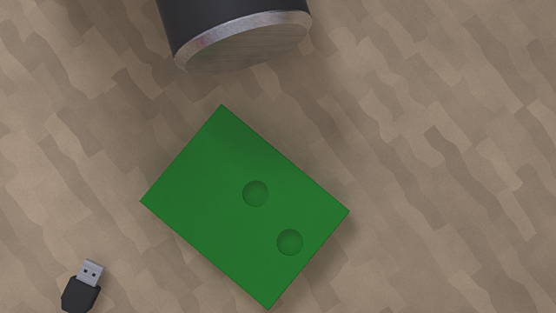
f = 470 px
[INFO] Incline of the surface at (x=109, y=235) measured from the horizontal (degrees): 0 degrees
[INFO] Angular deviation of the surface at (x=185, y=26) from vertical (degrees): 49 degrees
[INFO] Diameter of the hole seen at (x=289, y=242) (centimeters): 1.5 cm
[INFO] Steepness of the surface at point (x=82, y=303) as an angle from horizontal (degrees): 1 degree
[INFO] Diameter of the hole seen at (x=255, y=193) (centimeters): 1.5 cm
